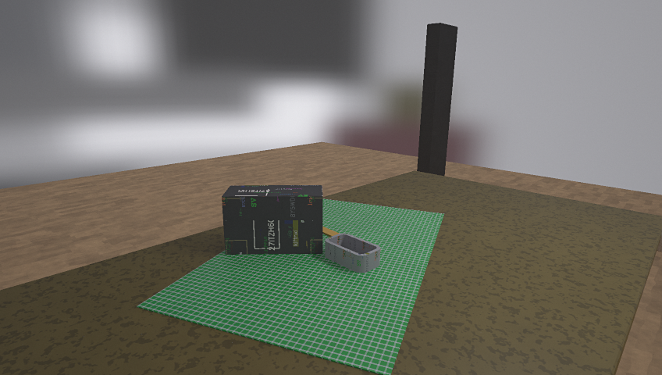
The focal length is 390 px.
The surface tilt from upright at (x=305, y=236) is 0°.
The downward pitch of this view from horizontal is 15°.
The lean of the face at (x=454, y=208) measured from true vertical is 90°.
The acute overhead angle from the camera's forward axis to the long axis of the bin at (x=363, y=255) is 44°.
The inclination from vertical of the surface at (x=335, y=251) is 1°.
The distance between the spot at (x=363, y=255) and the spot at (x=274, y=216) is 156mm.
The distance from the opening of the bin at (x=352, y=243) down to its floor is 22mm.
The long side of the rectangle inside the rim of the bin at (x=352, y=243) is 76mm.
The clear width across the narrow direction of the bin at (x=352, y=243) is 39mm.
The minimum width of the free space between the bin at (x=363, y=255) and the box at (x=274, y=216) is 6mm.
